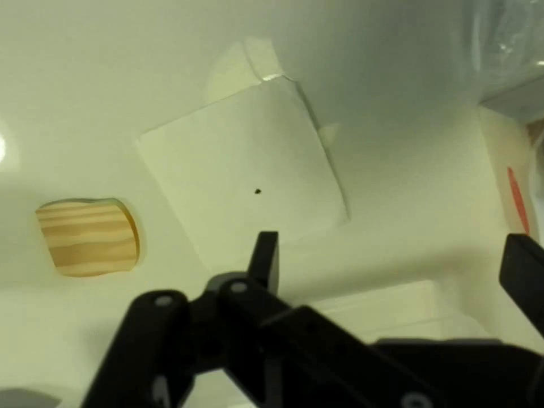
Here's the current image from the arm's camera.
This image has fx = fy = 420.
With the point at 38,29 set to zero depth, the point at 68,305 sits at 8.5cm.
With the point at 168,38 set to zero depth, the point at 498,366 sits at -20.1cm.
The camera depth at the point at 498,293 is 34.1cm.
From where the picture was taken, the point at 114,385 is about 8.4cm away.
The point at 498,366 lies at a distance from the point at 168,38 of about 27.4cm.
